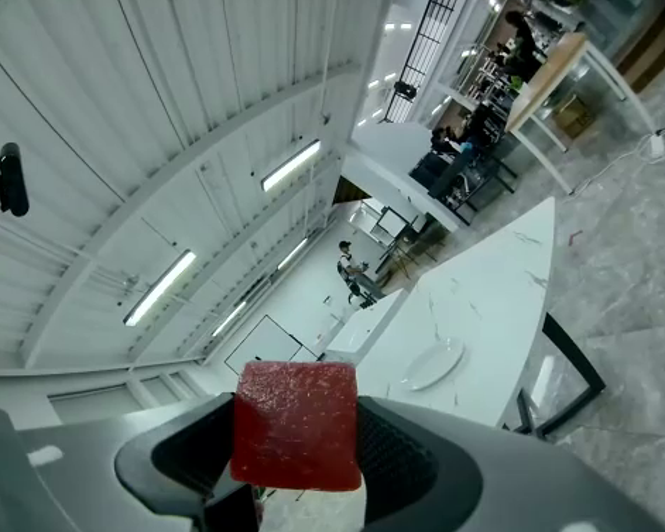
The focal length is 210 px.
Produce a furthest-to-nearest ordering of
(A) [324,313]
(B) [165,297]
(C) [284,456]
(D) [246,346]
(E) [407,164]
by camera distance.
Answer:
(A) [324,313], (E) [407,164], (D) [246,346], (B) [165,297], (C) [284,456]

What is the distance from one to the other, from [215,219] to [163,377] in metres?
3.559

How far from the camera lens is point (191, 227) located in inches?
96.62

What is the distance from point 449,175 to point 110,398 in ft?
20.675

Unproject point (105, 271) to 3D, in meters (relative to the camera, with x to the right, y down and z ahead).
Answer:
(-2.362, -0.023, 1.503)

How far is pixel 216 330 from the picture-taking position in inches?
173.24

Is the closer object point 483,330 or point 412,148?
point 483,330

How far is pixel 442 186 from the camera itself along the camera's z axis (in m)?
3.324

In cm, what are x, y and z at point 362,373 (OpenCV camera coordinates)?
(12.9, 42.7, 79.6)

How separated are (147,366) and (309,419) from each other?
498.9 centimetres

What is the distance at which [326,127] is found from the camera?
366.6 cm

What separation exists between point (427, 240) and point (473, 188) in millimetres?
1726

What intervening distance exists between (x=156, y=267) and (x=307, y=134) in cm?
311.3

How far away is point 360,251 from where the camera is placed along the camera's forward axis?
18.321 feet

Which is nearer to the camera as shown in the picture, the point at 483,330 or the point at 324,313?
the point at 483,330

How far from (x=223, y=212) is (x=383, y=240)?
2.990 metres

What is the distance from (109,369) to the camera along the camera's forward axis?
1.895 meters

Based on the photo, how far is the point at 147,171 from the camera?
145.6cm

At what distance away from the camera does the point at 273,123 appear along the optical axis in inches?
99.60

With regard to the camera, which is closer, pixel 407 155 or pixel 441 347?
pixel 441 347

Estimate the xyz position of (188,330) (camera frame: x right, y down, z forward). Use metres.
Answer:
(-3.141, 1.380, 3.870)

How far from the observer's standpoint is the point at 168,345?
343.3 cm

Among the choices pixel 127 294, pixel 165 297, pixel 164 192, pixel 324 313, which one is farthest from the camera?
pixel 324 313
